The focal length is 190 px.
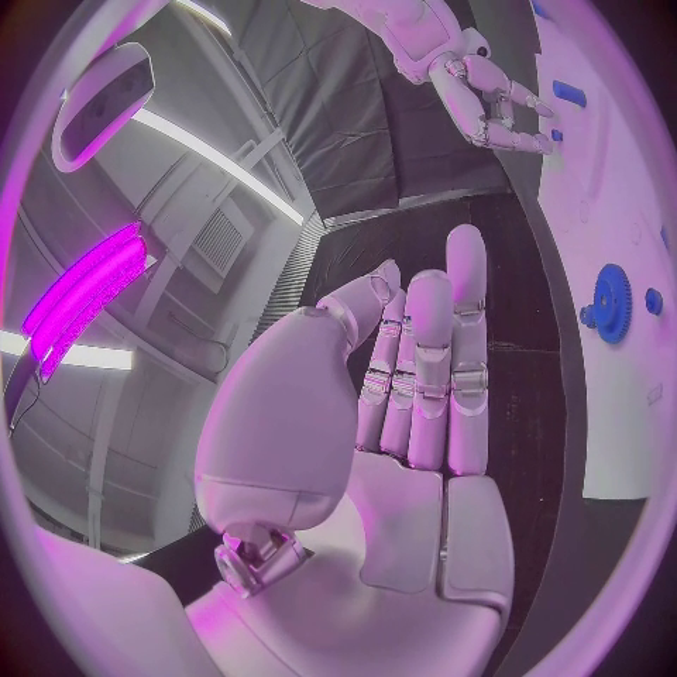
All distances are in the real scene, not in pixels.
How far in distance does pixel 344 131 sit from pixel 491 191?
981mm

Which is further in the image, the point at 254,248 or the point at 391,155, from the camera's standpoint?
the point at 254,248

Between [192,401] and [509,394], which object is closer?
[509,394]

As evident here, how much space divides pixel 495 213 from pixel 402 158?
62.5cm

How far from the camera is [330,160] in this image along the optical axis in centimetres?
116.1

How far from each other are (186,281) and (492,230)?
2.407 meters

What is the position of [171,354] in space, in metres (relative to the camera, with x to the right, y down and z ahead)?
(-1.555, 0.109, 1.339)

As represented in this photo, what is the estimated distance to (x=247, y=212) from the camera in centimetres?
190.3

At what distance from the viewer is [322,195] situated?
142.2 cm

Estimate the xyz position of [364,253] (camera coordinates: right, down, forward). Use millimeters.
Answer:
(146, -451, 1195)

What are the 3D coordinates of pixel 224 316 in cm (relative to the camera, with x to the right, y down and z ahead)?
(-113.1, -17.9, 165.1)

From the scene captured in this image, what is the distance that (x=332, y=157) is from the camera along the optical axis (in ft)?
3.749

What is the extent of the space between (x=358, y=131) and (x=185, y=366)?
198.5 centimetres

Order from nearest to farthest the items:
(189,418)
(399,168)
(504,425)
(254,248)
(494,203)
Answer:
(504,425) → (494,203) → (399,168) → (189,418) → (254,248)

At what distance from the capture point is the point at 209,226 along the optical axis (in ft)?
5.158

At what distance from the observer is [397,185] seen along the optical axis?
112.0 cm

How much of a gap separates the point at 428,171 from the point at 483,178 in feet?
1.154

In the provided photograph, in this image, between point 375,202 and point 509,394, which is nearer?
point 509,394

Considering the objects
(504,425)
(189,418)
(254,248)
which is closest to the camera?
(504,425)

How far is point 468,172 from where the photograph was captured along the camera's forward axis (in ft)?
2.773

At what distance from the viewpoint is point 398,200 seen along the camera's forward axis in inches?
46.87

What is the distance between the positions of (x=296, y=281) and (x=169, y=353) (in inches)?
51.28

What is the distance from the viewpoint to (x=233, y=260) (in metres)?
1.773
